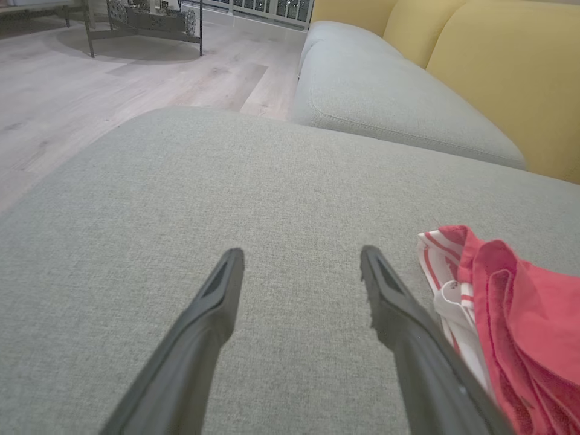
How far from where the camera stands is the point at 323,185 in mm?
305

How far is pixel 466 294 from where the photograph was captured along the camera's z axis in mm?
189

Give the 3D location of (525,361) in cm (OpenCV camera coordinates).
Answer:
(12.7, 7.8, 15.3)

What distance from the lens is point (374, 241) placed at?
0.250 metres

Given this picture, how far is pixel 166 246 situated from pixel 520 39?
3.623 ft

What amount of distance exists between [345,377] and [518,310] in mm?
113

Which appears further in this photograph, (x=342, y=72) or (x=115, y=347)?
(x=342, y=72)

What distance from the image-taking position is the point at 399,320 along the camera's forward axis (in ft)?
0.247

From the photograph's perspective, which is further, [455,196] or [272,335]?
[455,196]

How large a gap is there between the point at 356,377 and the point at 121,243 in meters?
0.185

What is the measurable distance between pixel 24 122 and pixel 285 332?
1.315m

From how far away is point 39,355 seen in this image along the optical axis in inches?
6.27

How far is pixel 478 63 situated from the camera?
0.969 metres

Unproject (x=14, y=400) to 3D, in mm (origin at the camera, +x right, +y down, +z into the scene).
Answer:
(-136, 91, 143)

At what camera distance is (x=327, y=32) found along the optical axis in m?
1.562

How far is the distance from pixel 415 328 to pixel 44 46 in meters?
2.327

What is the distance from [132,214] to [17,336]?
0.352ft

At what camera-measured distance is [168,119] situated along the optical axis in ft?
1.318

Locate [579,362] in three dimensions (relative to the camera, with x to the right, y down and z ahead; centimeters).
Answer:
(15.8, 7.9, 15.0)

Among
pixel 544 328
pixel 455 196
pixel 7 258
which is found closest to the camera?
pixel 544 328

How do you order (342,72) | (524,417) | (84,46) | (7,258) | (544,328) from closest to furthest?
(524,417), (544,328), (7,258), (342,72), (84,46)

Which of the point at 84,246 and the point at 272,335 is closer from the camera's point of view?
the point at 272,335

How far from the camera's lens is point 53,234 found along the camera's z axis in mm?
221
